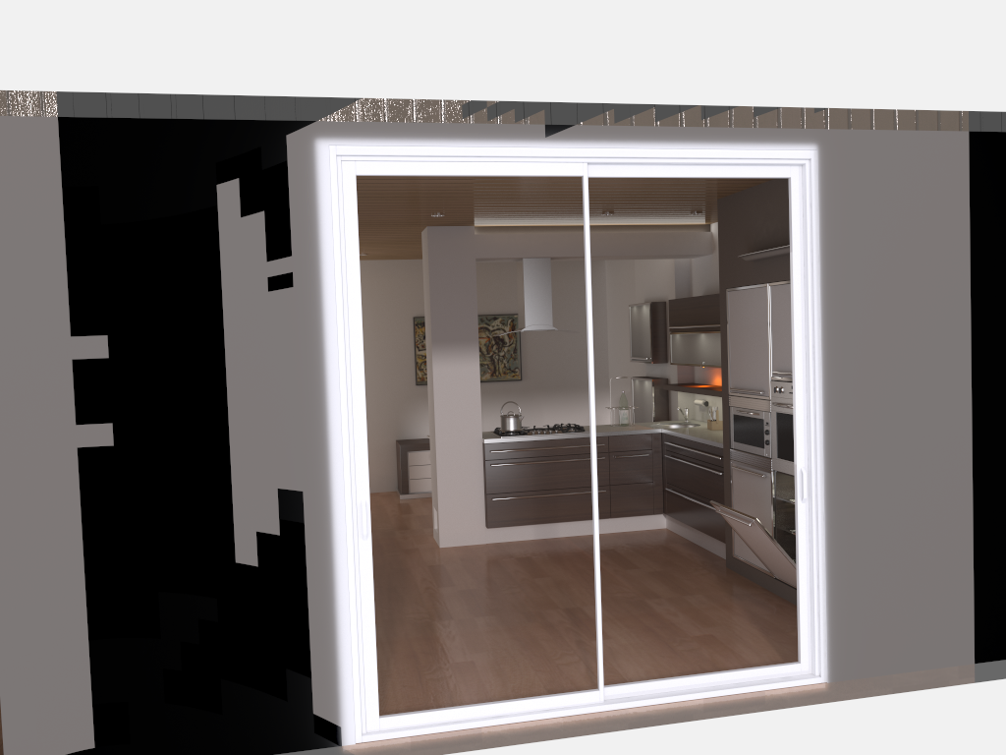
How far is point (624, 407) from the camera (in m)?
7.95
